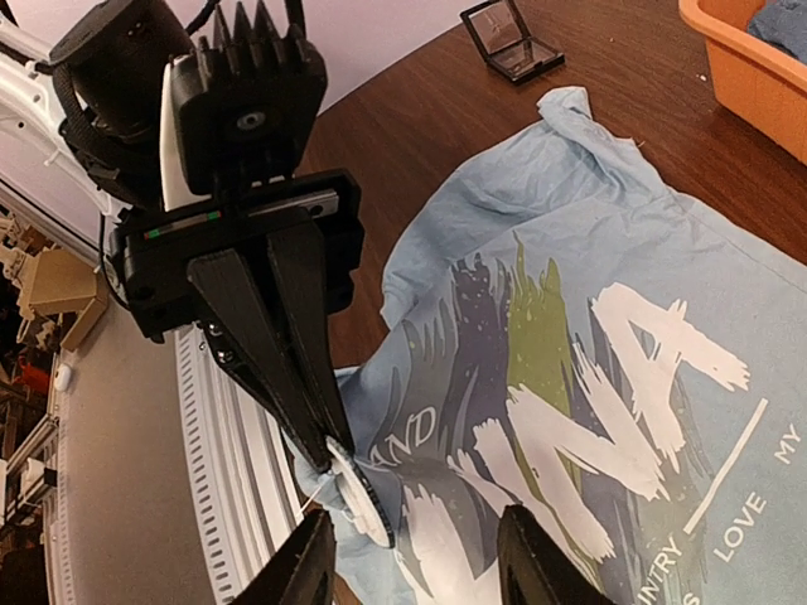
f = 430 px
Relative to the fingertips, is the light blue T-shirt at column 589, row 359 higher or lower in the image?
higher
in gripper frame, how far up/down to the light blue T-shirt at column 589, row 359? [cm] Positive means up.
-5.5
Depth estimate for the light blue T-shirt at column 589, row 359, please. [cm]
26.4
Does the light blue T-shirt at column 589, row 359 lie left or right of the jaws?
right
